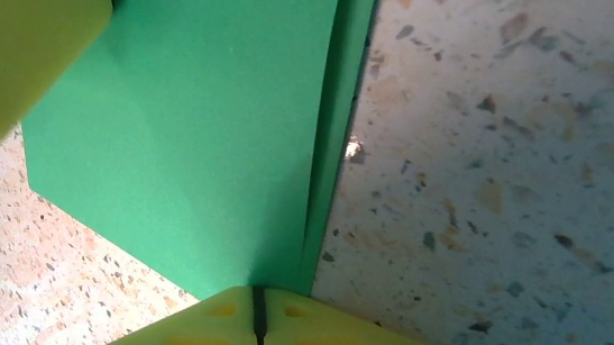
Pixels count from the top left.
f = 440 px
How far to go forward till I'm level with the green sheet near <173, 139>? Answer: 0.6 inches.
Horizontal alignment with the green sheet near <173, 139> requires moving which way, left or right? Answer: Left.
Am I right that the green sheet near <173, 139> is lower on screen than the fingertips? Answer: No.
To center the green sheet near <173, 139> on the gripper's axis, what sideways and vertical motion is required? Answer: 0.7 inches left, 1.3 inches up.
